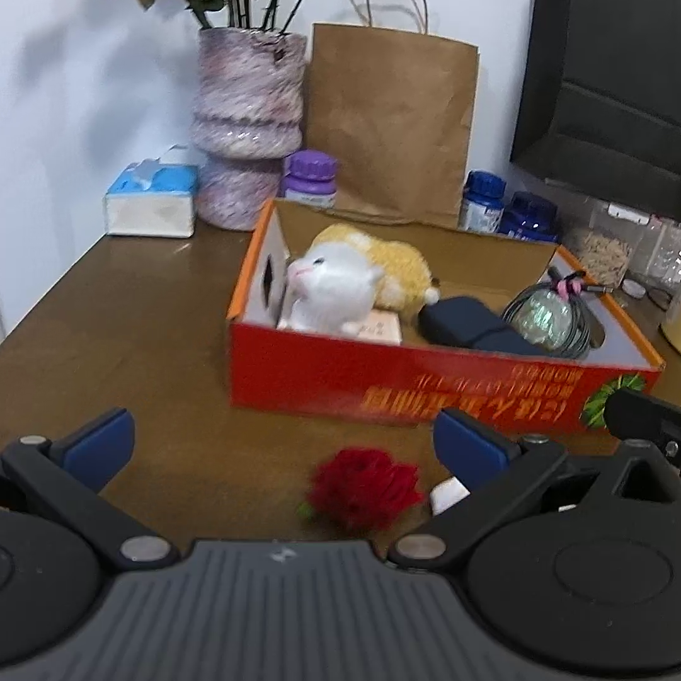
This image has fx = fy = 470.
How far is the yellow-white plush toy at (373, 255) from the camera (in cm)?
37.7
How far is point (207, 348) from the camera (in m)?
0.36
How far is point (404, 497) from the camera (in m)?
0.23
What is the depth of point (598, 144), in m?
0.45
